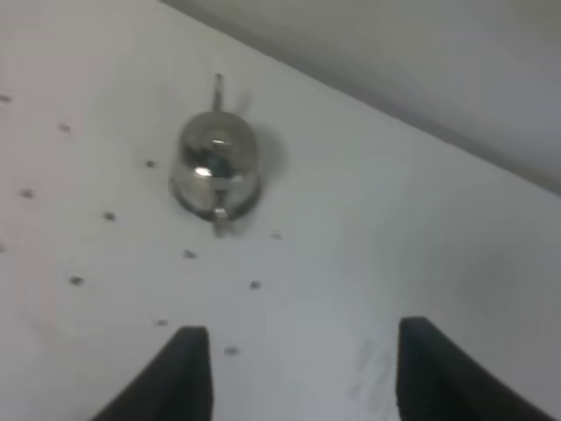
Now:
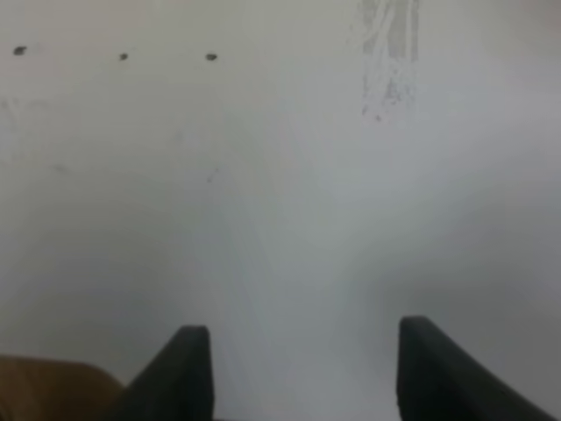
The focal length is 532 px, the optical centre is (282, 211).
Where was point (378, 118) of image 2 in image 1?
out of view
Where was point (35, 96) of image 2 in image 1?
[67, 340]
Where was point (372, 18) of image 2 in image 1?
[355, 370]
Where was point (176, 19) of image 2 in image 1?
[205, 306]
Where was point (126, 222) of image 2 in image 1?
out of view
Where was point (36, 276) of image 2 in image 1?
out of view
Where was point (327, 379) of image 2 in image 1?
out of view
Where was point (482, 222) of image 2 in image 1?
out of view
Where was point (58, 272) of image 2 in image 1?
out of view
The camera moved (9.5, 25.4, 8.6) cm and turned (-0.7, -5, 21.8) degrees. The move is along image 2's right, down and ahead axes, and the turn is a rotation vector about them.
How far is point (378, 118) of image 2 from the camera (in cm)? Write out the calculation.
Match in image 1: out of view, so can't triangulate
Depth by eye ≈ 38.7 cm
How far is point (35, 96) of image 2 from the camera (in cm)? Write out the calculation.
Match in image 1: (67, 340)
Lens distortion: small
With the camera's turn undone = (67, 340) rotated by (0.7, 5, -21.8) degrees = (178, 390)
Disparity in y = 390 − 96 = 294 px
Pixels from centre = 390 − 211 = 179 px
Depth = (focal length × move down − pixels from centre × move ahead) ÷ disparity = (532 × 25.4 − 179 × 8.6) ÷ 294 = (13512.8 − 1539.4) ÷ 294 = 11973.4 ÷ 294 = 40.7 cm
